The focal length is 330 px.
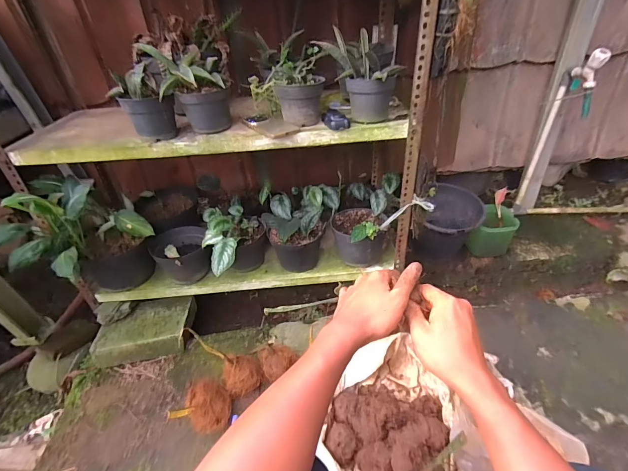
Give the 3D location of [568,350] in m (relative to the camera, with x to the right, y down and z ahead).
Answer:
(0.730, 0.329, 0.945)

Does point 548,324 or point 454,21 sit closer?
point 454,21

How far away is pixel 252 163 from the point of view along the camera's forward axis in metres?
1.384

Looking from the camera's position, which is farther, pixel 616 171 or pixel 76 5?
pixel 616 171

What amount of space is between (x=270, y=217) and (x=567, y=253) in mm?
1129

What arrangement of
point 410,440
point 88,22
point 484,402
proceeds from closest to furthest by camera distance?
point 484,402 < point 410,440 < point 88,22

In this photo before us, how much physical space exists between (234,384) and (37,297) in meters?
1.023

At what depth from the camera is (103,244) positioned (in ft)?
3.293

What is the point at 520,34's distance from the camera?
1.116m

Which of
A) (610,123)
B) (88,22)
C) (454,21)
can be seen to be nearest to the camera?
(454,21)

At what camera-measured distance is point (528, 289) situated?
133.7 centimetres

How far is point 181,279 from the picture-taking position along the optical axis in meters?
1.050

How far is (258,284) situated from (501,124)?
110.8cm

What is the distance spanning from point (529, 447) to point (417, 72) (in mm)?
688

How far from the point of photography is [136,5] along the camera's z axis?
1.056m

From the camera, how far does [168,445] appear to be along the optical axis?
79.0 centimetres

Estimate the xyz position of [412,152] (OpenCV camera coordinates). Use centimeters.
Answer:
(24.3, -20.5, 81.9)

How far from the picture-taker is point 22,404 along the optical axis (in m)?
0.993

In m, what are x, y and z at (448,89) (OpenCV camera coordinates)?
(0.486, -0.529, 1.209)

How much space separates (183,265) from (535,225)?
1413 mm

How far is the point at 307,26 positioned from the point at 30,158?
858 mm

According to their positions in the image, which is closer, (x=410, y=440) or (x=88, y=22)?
(x=410, y=440)

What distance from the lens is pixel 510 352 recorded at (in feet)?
3.251
